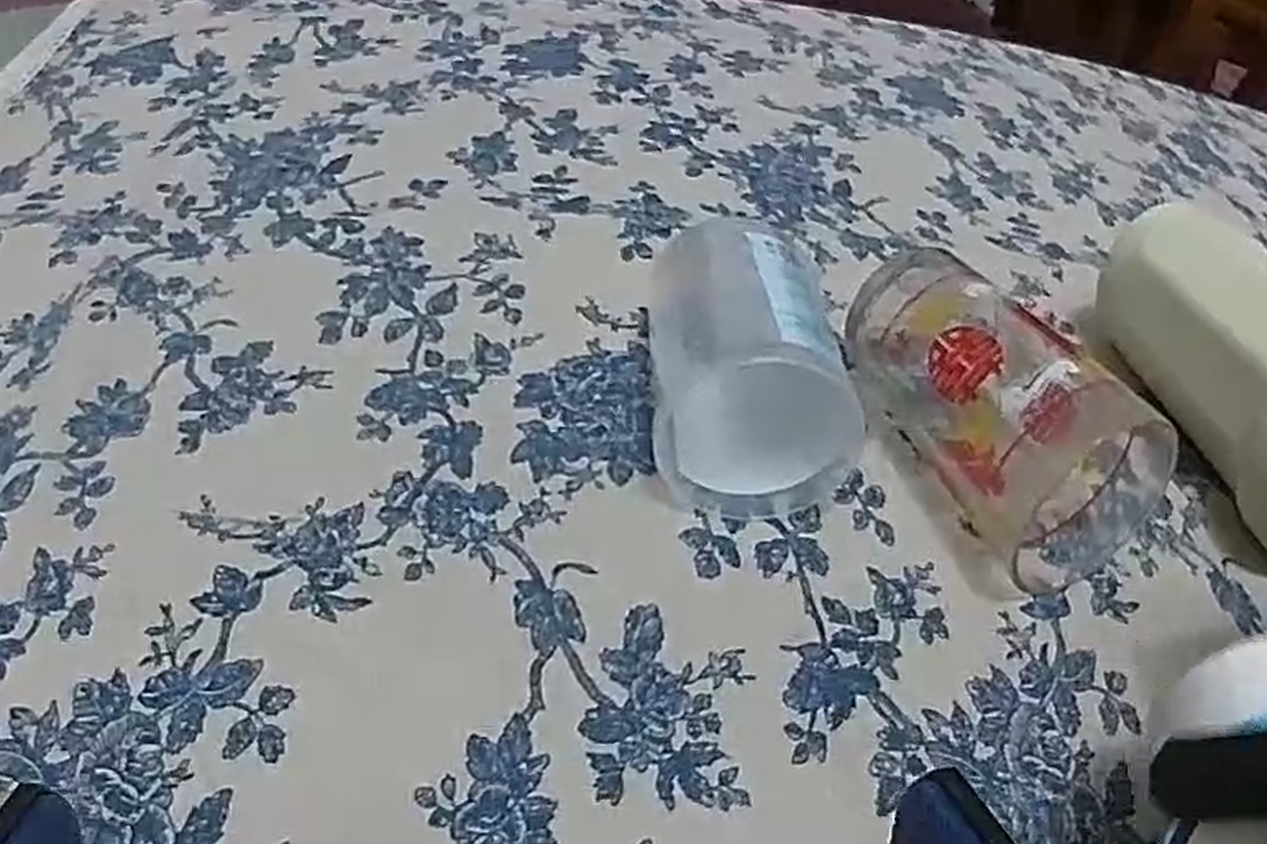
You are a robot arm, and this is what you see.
1. Quick question, how long is the frosted plastic cup located at [749, 388]? In millimetres, please. Number only.
90
2. Would the frosted plastic cup located at [749, 388] make it through a 30 millimetres-wide passage? Answer yes or no.
no
3. Please give distance of the blue floral tablecloth located at [330, 536] from the cream steel-lined tumbler located at [1266, 388]. In millimetres, please. Number only.
301
4. How far does the cream steel-lined tumbler located at [1266, 388] lie from the point of view of this shot? In millimetres, please. Number only.
256
